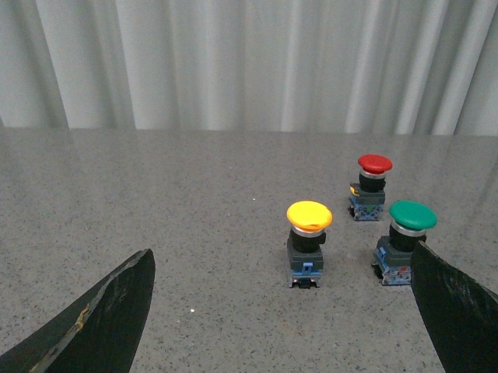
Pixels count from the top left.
1. Moving sideways at a steady speed, the red-capped button seen at 374,163 would exit the picture quickest by heading which way, left or right?
Right.
2. To get rid of the red-capped button seen at 374,163 with a single half-width crop, which side should I cut away, left or right?
Right.
